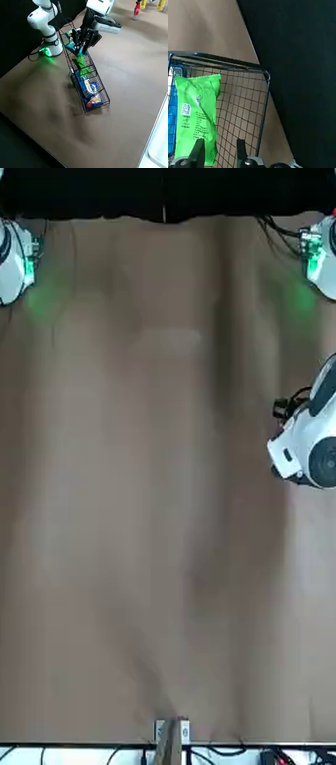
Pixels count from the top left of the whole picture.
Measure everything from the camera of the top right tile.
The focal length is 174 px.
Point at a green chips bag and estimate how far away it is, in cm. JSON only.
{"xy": [197, 116], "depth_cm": 17.5}
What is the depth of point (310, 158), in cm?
80.4
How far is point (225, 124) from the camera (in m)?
0.68
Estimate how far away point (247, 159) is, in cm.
11.1
